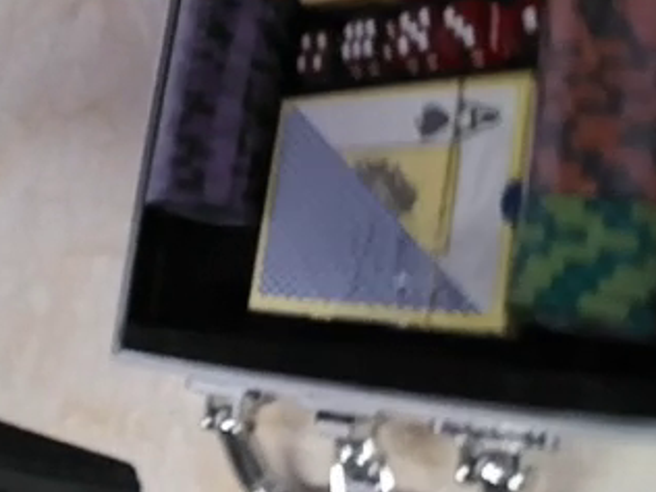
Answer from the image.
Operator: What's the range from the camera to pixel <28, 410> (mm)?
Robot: Roughly 435 mm from the viewpoint.
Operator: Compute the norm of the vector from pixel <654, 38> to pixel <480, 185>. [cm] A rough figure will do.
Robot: Roughly 6 cm in a straight line.
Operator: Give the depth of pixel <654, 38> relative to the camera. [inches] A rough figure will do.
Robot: I'd estimate 9 in.
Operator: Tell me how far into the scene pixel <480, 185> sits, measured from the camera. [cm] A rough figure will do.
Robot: It's about 26 cm away.
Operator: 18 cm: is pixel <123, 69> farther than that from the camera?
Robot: Yes
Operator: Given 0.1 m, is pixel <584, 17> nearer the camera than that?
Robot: No
